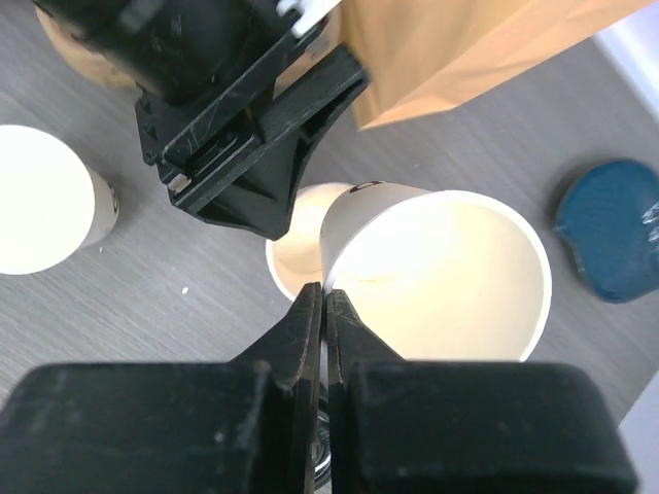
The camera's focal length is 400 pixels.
Operator: Depth reading at pixel (x=66, y=178)?
Robot: It's about 25.1 cm away.
Operator: Guess how far pixel (x=113, y=124) is from the lens.
Robot: About 35.2 cm.
Operator: How far from the camera would you say pixel (x=288, y=150) is?
Robot: 19.4 cm, roughly.
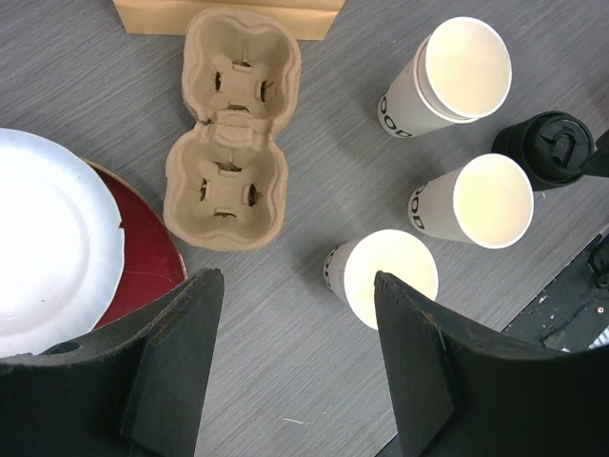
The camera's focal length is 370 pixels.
Operator: Depth reading at pixel (x=363, y=432)?
Robot: It's about 42.8 cm away.
Operator: Guess how far pixel (x=382, y=249) is from the lens.
Robot: About 32.2 cm.
Operator: How far from the camera would you say pixel (x=558, y=69) is?
Robot: 50.3 cm, roughly.
